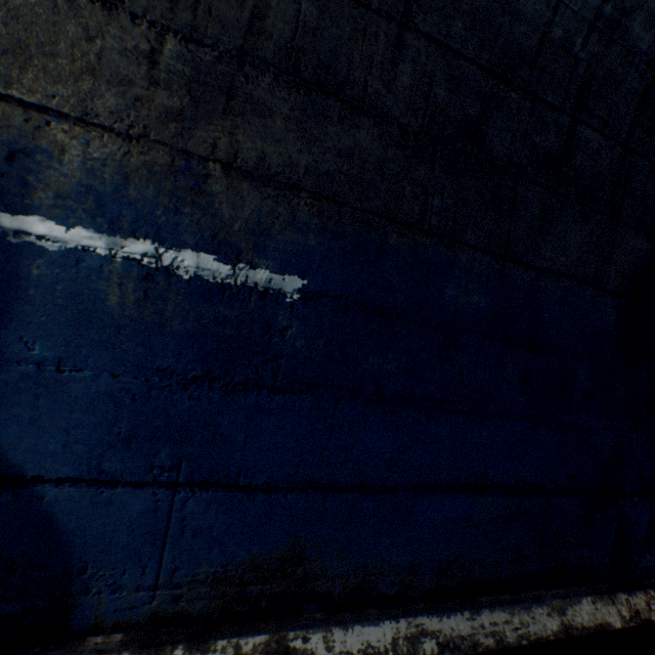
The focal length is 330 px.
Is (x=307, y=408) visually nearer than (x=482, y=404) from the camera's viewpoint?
Yes

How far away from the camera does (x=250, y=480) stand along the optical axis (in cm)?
107

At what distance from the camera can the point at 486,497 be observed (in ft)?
4.53

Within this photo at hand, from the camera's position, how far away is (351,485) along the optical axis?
1183mm

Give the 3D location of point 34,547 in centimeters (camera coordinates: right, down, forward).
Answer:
(-80, 60, 89)

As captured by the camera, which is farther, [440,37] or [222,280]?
[440,37]

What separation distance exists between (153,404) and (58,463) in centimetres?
27

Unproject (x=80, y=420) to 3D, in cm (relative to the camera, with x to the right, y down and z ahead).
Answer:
(-69, 26, 91)

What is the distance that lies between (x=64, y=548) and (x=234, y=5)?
65.2 inches

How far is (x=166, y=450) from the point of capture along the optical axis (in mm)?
986

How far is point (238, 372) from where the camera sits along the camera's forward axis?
1.04 meters

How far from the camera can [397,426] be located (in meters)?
1.23

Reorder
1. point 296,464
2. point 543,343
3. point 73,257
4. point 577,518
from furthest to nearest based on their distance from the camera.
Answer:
point 577,518 → point 543,343 → point 296,464 → point 73,257

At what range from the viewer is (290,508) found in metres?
1.11

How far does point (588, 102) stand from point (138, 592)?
98.4 inches

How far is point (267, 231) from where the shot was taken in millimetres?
1054

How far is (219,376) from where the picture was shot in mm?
1025

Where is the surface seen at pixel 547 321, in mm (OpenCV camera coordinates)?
(971, -25, 1448)

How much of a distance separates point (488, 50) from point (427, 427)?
147 centimetres

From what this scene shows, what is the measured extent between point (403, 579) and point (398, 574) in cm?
3

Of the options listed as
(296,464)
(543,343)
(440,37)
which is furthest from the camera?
(543,343)

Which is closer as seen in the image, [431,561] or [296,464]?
[296,464]

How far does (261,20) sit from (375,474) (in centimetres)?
156
